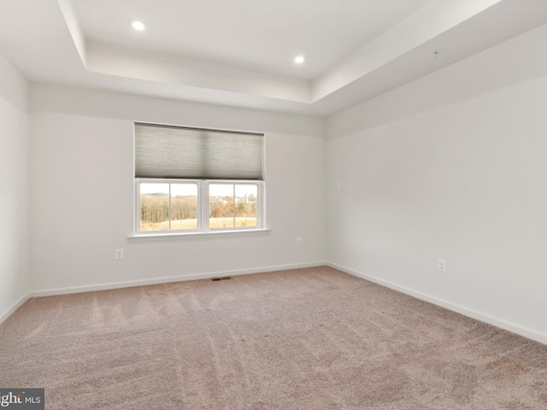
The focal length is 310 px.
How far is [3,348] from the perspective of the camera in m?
2.41

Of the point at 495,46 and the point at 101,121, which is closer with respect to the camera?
the point at 495,46

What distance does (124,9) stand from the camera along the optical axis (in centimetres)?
272

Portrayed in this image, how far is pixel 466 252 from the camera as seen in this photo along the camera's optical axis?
289 cm

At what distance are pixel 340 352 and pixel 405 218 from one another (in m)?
1.97

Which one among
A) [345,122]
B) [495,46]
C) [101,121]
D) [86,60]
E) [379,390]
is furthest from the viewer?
[345,122]

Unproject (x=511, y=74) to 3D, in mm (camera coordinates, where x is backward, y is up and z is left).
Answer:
(-2504, 1094, -1996)

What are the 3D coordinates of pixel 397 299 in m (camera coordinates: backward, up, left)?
(-3.37, -1.05, -1.38)

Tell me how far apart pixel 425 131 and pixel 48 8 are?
3450mm

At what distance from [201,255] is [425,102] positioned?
11.2ft

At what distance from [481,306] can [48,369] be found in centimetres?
346

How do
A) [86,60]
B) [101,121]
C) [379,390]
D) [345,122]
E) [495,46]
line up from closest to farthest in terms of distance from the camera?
1. [379,390]
2. [495,46]
3. [86,60]
4. [101,121]
5. [345,122]

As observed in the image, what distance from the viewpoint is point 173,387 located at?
187 cm

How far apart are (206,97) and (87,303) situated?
2.79 metres

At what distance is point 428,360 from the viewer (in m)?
2.09

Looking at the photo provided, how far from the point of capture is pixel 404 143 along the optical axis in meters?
3.58

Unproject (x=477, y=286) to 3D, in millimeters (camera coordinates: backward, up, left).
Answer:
(-2803, -761, -1902)

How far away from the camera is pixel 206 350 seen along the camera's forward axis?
2.31 metres

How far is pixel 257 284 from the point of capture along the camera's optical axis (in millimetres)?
4035

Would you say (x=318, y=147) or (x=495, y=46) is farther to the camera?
(x=318, y=147)

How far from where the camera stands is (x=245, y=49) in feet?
11.2

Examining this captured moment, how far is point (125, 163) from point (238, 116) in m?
1.66

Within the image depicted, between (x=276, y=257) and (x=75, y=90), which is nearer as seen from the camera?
(x=75, y=90)
